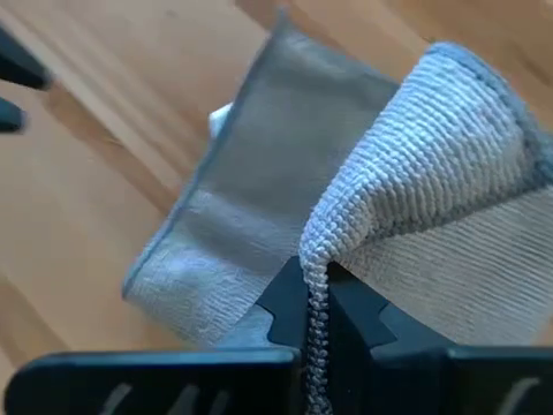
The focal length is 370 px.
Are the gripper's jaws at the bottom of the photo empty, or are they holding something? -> They are holding something, with fabric pinched between them.
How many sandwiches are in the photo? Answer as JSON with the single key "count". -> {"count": 0}
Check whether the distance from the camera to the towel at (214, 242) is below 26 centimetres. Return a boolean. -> True
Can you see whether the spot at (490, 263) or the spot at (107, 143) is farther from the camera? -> The spot at (107, 143)
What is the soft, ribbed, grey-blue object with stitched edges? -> A cleaning cloth
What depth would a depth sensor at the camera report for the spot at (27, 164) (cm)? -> 19.6 centimetres
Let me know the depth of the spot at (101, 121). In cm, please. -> 19.0 centimetres
